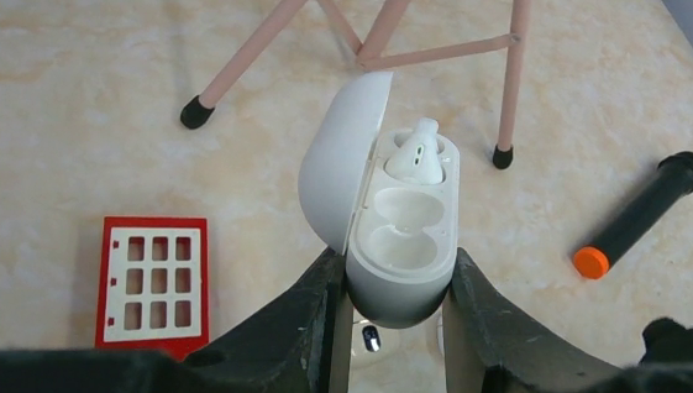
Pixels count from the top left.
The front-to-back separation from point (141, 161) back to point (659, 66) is 32 cm.
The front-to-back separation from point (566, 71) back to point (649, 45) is 10 cm.
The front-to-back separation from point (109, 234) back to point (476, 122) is 20 cm.
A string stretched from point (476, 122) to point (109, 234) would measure 37 cm.
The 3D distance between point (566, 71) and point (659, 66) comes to 20 cm.
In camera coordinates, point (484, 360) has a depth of 7 cm.
